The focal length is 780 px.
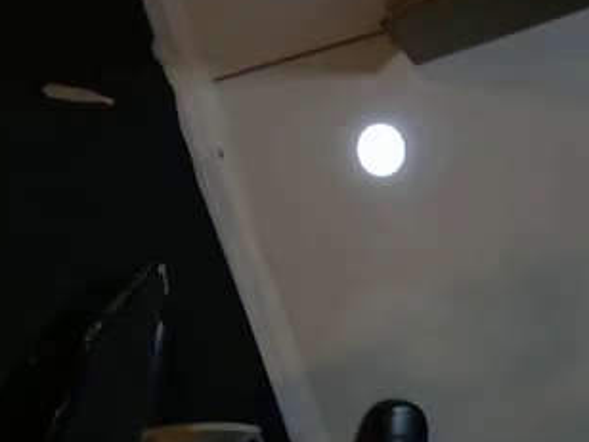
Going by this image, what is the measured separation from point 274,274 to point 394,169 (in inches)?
5.59

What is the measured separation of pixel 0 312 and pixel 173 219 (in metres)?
0.14

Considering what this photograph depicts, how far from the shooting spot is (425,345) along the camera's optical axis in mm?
698

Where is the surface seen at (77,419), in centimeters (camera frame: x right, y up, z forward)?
(-2.1, -1.9, 7.8)

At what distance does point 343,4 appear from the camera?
66.6 cm

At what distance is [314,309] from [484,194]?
193 millimetres

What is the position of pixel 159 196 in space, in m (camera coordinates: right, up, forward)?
(-0.106, 0.020, 0.624)

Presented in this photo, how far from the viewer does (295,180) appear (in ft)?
2.17

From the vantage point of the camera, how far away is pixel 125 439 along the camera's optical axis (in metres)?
0.09

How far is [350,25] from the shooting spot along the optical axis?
669 millimetres

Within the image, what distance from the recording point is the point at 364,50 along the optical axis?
2.212ft

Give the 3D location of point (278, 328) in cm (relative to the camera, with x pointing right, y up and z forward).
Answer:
(-1.3, -9.0, 65.9)

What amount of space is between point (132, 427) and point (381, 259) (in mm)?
598

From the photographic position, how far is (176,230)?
2.067 feet

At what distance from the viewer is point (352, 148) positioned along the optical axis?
2.211 ft

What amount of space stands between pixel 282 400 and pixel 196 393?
7.3 centimetres

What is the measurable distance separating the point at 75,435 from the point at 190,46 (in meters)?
0.58

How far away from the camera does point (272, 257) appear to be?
2.156 feet
